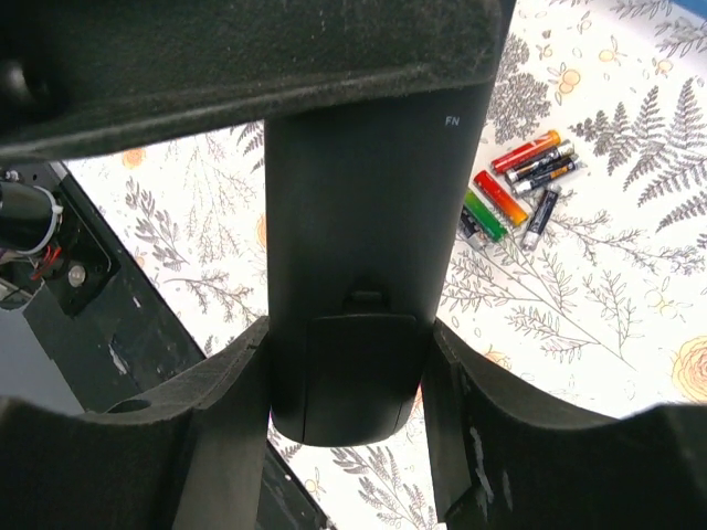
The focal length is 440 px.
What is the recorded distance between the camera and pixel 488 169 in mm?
290

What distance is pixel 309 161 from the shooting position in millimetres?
89

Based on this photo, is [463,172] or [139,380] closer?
[463,172]

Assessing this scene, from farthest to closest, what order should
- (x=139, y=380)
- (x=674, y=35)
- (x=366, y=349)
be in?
1. (x=139, y=380)
2. (x=674, y=35)
3. (x=366, y=349)

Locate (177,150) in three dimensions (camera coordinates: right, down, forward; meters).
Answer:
(-0.156, -0.105, 0.382)

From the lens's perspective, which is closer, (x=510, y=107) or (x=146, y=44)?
(x=146, y=44)

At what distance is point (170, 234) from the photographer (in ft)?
1.215

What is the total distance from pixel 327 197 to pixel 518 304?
0.699ft

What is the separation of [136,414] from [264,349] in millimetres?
57

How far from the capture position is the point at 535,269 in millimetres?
271

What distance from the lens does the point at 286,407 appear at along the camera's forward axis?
127mm

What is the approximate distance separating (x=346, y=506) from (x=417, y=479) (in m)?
0.053

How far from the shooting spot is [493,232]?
27.4 centimetres

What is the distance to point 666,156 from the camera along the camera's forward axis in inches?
10.10

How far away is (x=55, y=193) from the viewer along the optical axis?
0.414 m

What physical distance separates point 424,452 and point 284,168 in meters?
0.237

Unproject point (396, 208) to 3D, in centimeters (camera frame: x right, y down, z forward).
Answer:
(0.9, -1.3, 9.4)

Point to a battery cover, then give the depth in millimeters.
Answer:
[359, 370], 118 millimeters
